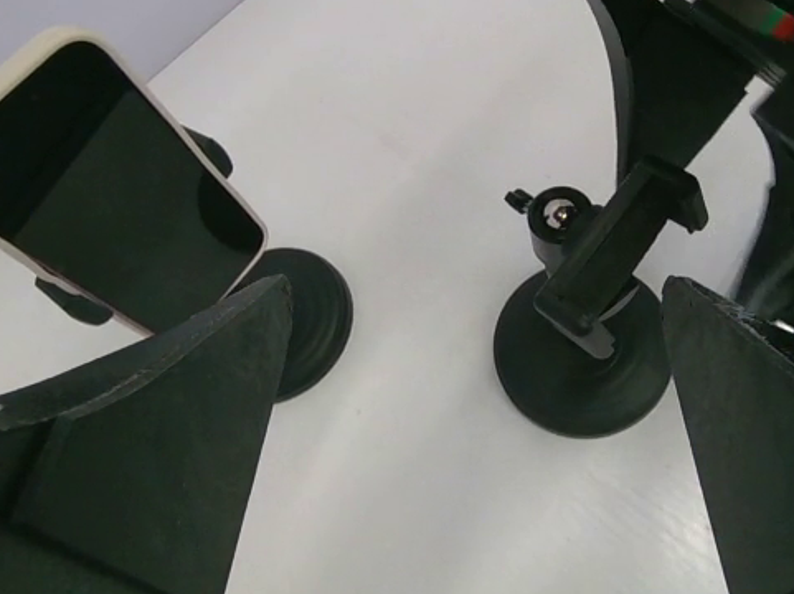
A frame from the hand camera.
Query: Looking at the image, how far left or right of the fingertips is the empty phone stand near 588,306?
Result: Right by 1.6 in
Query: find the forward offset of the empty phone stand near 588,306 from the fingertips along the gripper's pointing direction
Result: 1.7 in
